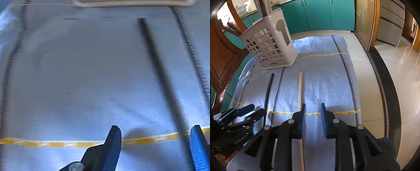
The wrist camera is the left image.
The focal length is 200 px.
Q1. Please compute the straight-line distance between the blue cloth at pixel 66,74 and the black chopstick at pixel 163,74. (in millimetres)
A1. roughly 76 mm

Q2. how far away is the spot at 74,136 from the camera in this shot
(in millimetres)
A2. roughly 131 mm

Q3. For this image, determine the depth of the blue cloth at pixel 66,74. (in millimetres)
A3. roughly 154 mm

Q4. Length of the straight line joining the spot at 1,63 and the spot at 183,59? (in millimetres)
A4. roughly 163 mm

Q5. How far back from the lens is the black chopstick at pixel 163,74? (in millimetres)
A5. roughly 144 mm

